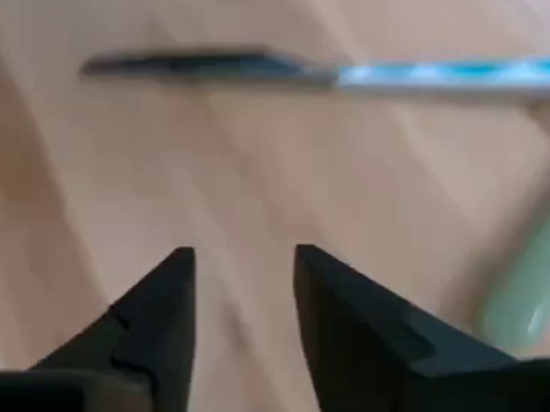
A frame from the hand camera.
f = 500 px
Say the depth of the spot at (271, 72). Use centimeters. Just the number.
Answer:
21.4
How far away does the spot at (211, 194) sit from the point where this was shot (centimeters)? Just the number.
Answer:
19.8
Is distance camera to the spot at (472, 312) smaller than 10 cm?
Answer:
No.
How far away does the spot at (370, 218) sit from the point where this was shot (centimeters)? Just the number.
Answer:
19.6
Estimate how far from the lens the spot at (142, 324) is. Use centimeters. Just the number.
Answer:
6.8
